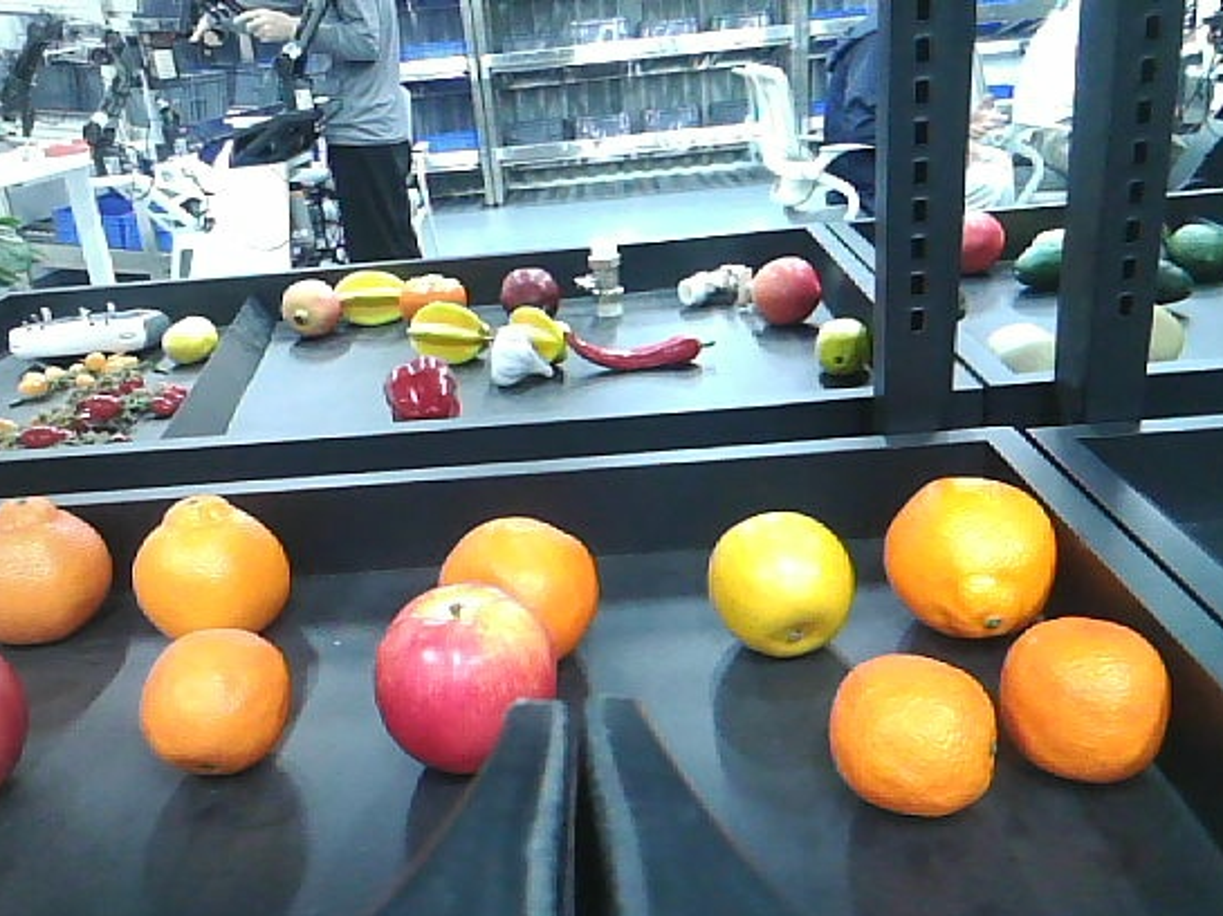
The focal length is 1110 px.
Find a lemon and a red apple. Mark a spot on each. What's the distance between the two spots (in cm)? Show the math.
Lemon: pixel (782, 571), depth ≈ 62.3 cm
Red apple: pixel (463, 652), depth ≈ 55.0 cm
Offset in the image plane ≈ 17.5 cm
Depth offset = 62.3 − 55.0 = 7.3 cm
Straight-line distance = √(offset in the image plane² + depth offset²) = √(17.5² + 7.3²) = 19.0 cm
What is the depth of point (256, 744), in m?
0.587
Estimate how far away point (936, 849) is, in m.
0.498
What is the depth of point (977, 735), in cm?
49.3
